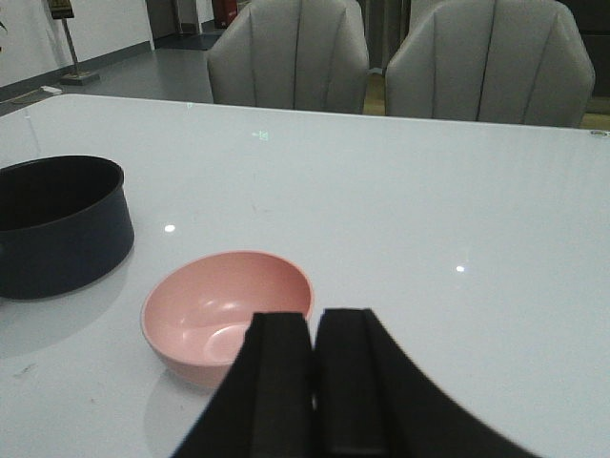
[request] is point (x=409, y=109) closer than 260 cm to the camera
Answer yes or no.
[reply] Yes
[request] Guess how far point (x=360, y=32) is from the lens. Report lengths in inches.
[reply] Roughly 46.5 in
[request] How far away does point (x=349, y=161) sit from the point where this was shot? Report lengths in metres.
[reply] Roughly 0.718 m
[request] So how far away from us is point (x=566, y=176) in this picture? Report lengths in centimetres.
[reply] Roughly 64.3 cm
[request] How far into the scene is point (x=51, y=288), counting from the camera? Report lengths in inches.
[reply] Roughly 18.4 in
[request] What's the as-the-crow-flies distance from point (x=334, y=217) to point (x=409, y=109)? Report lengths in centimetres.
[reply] Roughly 66.5 cm
